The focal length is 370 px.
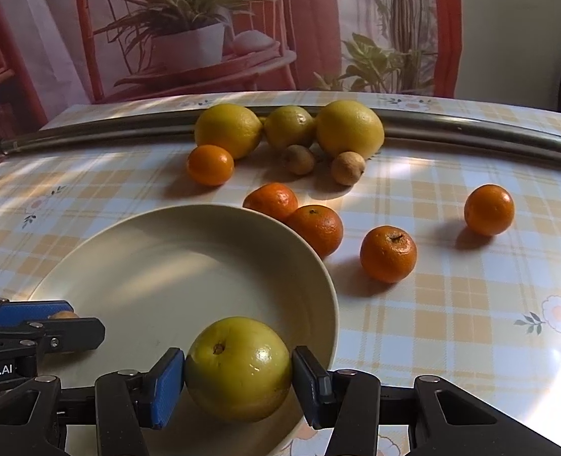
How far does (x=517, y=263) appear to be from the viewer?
22.8 centimetres

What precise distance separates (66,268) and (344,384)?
217mm

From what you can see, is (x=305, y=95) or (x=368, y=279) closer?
(x=368, y=279)

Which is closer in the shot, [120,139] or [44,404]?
[44,404]

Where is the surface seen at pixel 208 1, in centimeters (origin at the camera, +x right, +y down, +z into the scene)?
(-12.2, -43.9, 62.1)

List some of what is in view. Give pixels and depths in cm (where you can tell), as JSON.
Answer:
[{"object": "yellow-green round fruit", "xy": [239, 368], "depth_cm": 11.7}, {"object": "brown fruit", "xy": [64, 315]}]

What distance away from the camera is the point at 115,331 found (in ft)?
0.703

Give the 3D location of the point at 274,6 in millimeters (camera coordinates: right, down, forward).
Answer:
(0, -455, 679)

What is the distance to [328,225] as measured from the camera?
237 millimetres

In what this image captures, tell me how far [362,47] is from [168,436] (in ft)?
2.846

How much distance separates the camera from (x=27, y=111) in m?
0.596

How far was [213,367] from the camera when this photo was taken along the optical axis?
0.119m

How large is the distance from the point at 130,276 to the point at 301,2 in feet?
2.285

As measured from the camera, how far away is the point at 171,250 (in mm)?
260

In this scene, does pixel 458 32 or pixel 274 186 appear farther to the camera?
pixel 458 32

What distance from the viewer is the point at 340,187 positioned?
1.011 ft

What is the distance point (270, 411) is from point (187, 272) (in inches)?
5.62

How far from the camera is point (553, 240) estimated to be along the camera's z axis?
0.239 meters
